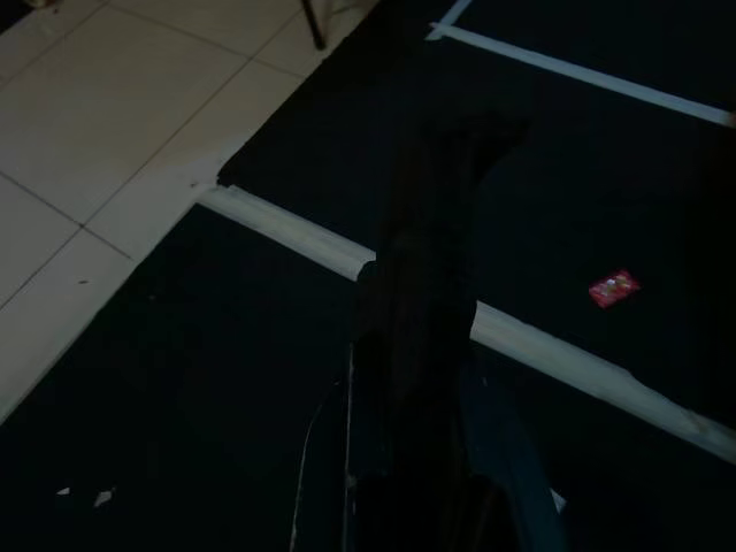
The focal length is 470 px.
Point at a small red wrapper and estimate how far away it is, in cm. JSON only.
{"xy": [614, 289], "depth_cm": 78.5}
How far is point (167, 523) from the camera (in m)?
0.701
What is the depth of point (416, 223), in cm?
9.2
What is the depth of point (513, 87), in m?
1.020
